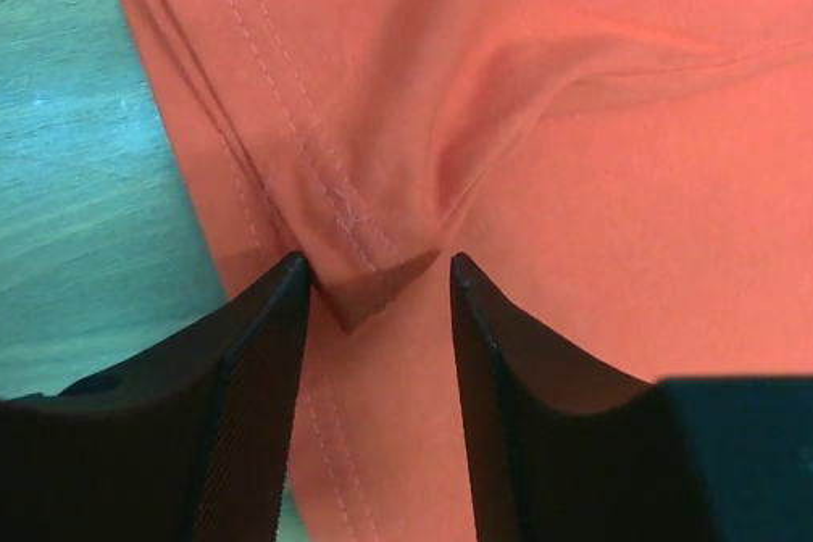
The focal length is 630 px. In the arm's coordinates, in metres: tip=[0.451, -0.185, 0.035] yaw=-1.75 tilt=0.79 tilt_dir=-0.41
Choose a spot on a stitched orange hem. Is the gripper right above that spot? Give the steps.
Stitched orange hem: pixel (366, 287)
Where the gripper would land: (369, 260)
Gap right in the picture: about -0.001 m
Gap up in the picture: about -0.006 m
Picture right, in the arm's axes = (cos(yaw), sin(yaw)) = (cos(-1.75), sin(-1.75)) = (-0.178, -0.984)
Picture up, in the arm's axes = (-sin(yaw), cos(yaw)) = (0.984, -0.178)
Move = gap right * picture right + gap up * picture up = -0.001 * (-0.178, -0.984) + (-0.006) * (0.984, -0.178) = (-0.006, 0.002) m
Goal = tip + move = (0.451, -0.185) + (-0.006, 0.002) = (0.445, -0.183) m
Length of the move = sqrt((-0.006)^2 + 0.002^2) = 0.006 m
Lined up (within 0.02 m)? 0.006 < 0.02, so yes
